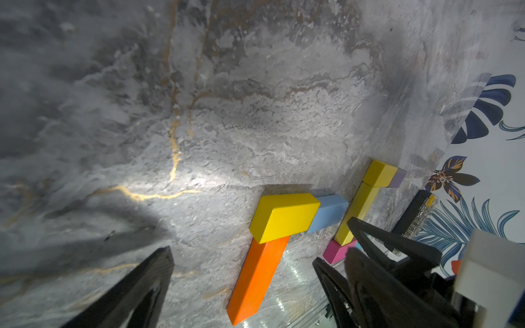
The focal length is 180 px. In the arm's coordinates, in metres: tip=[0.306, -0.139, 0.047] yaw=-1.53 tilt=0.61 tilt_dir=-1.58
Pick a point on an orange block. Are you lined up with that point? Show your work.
Orange block: at (257, 279)
Where the gripper would land, going straight down: (226, 213)
Gap right in the picture ≈ 0.018 m
Gap up in the picture ≈ -0.074 m
Picture right, in the arm's axes = (cos(yaw), sin(yaw)) = (cos(-1.53), sin(-1.53)) = (0.041, -0.999)
Picture up, in the arm's axes = (-sin(yaw), cos(yaw)) = (0.999, 0.041)
Move = gap right × picture right + gap up × picture up = 0.018 × (0.041, -0.999) + (-0.074) × (0.999, 0.041) = (-0.073, -0.021) m
New position = tip + move = (0.306, -0.139) + (-0.073, -0.021) = (0.233, -0.160) m
Distance to move = √((-0.073)² + (-0.021)²) = 0.076 m
Lined up (within 0.02 m)? 0.076 ≥ 0.02, so no
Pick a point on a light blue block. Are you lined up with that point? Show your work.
Light blue block: at (329, 211)
Where the gripper would land, going straight down: (226, 213)
Gap right in the picture ≈ 0.099 m
Gap up in the picture ≈ -0.042 m
Picture right, in the arm's axes = (cos(yaw), sin(yaw)) = (cos(-1.53), sin(-1.53)) = (0.041, -0.999)
Picture up, in the arm's axes = (-sin(yaw), cos(yaw)) = (0.999, 0.041)
Move = gap right × picture right + gap up × picture up = 0.099 × (0.041, -0.999) + (-0.042) × (0.999, 0.041) = (-0.038, -0.101) m
New position = tip + move = (0.306, -0.139) + (-0.038, -0.101) = (0.268, -0.240) m
Distance to move = √((-0.038)² + (-0.101)²) = 0.108 m
Lined up (within 0.02 m)? 0.108 ≥ 0.02, so no
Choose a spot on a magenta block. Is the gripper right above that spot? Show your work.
Magenta block: at (338, 251)
Where the gripper would land, going straight down: (226, 213)
Gap right in the picture ≈ 0.152 m
Gap up in the picture ≈ -0.143 m
Picture right, in the arm's axes = (cos(yaw), sin(yaw)) = (cos(-1.53), sin(-1.53)) = (0.041, -0.999)
Picture up, in the arm's axes = (-sin(yaw), cos(yaw)) = (0.999, 0.041)
Move = gap right × picture right + gap up × picture up = 0.152 × (0.041, -0.999) + (-0.143) × (0.999, 0.041) = (-0.137, -0.158) m
New position = tip + move = (0.306, -0.139) + (-0.137, -0.158) = (0.169, -0.297) m
Distance to move = √((-0.137)² + (-0.158)²) = 0.209 m
Lined up (within 0.02 m)? 0.209 ≥ 0.02, so no
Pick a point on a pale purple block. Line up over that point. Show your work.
Pale purple block: at (399, 179)
Where the gripper would land, going straight down: (226, 213)
Gap right in the picture ≈ 0.287 m
Gap up in the picture ≈ -0.082 m, after correcting for the viewing angle (in raw pixels, the point is above the landing spot)
Picture right, in the arm's axes = (cos(yaw), sin(yaw)) = (cos(-1.53), sin(-1.53)) = (0.041, -0.999)
Picture up, in the arm's axes = (-sin(yaw), cos(yaw)) = (0.999, 0.041)
Move = gap right × picture right + gap up × picture up = 0.287 × (0.041, -0.999) + (-0.082) × (0.999, 0.041) = (-0.070, -0.290) m
New position = tip + move = (0.306, -0.139) + (-0.070, -0.290) = (0.236, -0.429) m
Distance to move = √((-0.070)² + (-0.290)²) = 0.298 m
Lined up already (within 0.02 m)? 0.298 ≥ 0.02, so no
